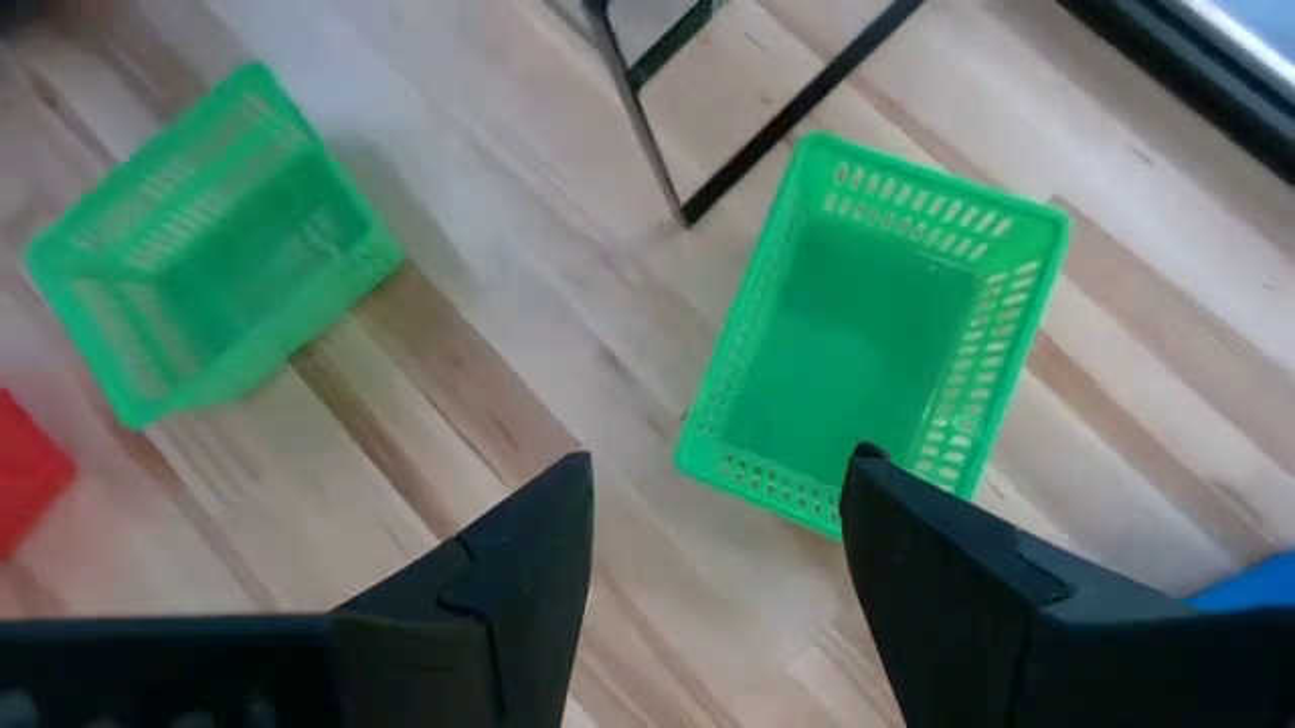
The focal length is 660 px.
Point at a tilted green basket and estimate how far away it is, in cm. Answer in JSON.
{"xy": [871, 334], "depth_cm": 31.8}
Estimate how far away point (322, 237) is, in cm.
36.2
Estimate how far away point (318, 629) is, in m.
0.035
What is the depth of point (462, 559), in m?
0.068
